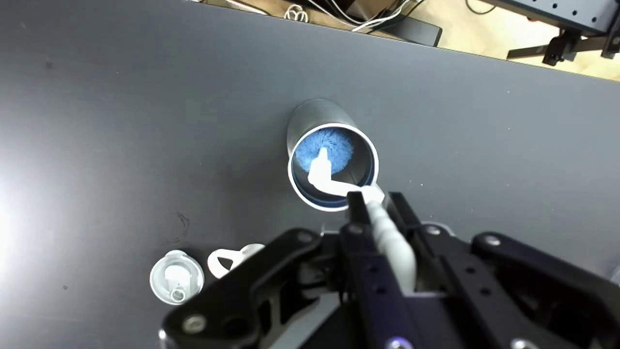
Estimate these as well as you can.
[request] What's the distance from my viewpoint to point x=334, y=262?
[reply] 0.122 m
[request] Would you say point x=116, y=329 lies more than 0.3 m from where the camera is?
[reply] yes
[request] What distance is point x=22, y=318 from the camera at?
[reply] 0.630 m
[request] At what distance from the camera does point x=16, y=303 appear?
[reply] 0.622 m
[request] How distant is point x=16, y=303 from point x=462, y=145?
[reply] 0.807 m
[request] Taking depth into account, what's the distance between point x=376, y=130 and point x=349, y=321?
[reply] 0.493 m
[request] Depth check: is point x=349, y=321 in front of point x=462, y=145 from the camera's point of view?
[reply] yes
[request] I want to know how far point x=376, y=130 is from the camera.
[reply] 0.559 m
